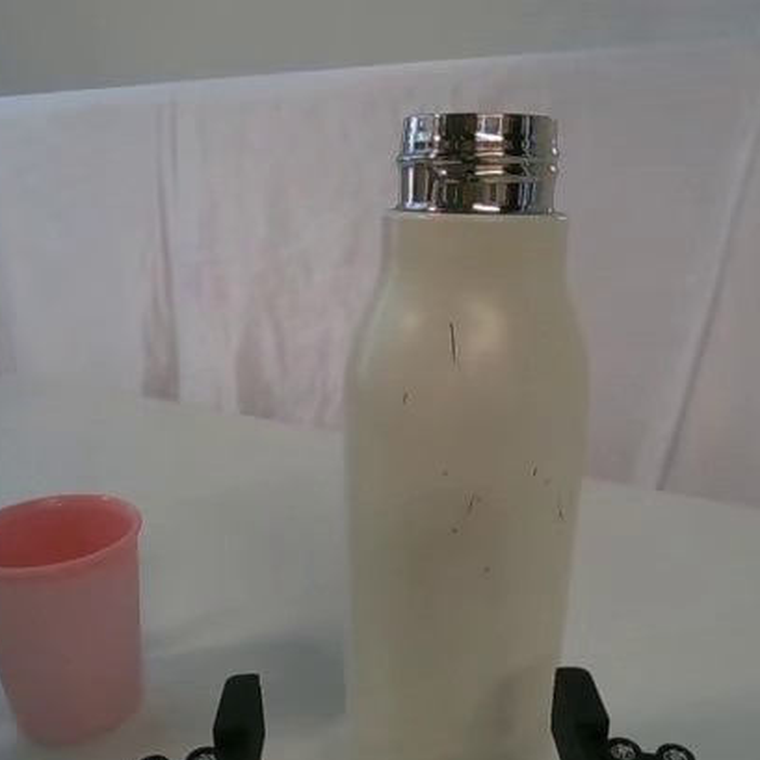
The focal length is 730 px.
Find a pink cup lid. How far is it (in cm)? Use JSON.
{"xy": [60, 610], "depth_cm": 26.4}
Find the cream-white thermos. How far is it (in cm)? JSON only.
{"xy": [469, 484], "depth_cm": 17.7}
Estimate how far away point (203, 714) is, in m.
0.307
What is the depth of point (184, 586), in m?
0.409
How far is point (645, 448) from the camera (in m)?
0.582
